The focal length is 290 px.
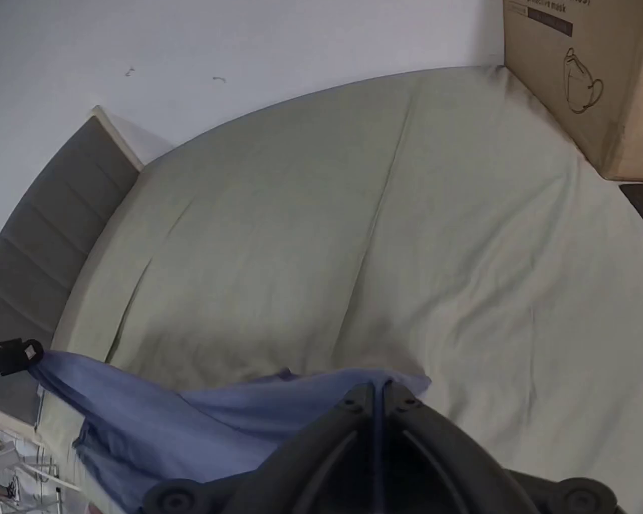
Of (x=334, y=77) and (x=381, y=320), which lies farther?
(x=334, y=77)

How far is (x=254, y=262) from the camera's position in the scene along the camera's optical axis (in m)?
0.447

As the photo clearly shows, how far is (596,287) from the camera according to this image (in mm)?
225

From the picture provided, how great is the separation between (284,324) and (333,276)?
0.293 ft

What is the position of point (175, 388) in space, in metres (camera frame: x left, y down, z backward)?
(0.226, 0.188, -0.366)

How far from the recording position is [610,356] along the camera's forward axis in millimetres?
179

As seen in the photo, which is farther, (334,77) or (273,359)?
(334,77)

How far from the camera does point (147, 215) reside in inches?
29.41

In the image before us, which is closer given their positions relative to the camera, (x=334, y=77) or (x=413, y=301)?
(x=413, y=301)

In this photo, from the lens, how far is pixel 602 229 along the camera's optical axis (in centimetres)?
25.6

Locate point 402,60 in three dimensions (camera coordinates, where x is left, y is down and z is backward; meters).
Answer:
(-0.220, -0.613, -0.726)

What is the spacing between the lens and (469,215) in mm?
350

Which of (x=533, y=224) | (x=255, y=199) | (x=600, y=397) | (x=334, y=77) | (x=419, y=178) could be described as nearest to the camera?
(x=600, y=397)

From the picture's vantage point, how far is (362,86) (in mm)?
745

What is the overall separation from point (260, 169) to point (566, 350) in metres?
0.638

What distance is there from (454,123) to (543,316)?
0.422 meters

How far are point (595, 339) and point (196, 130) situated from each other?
4.217ft

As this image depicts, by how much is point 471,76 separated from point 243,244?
0.727 metres

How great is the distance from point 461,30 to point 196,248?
91.5cm

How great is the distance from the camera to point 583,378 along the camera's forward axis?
7.24 inches

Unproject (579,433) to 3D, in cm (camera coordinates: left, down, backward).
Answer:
(-23.9, 17.3, -15.7)

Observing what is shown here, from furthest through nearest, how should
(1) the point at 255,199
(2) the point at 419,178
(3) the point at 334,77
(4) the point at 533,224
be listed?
(3) the point at 334,77 → (1) the point at 255,199 → (2) the point at 419,178 → (4) the point at 533,224

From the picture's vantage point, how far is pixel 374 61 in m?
0.744
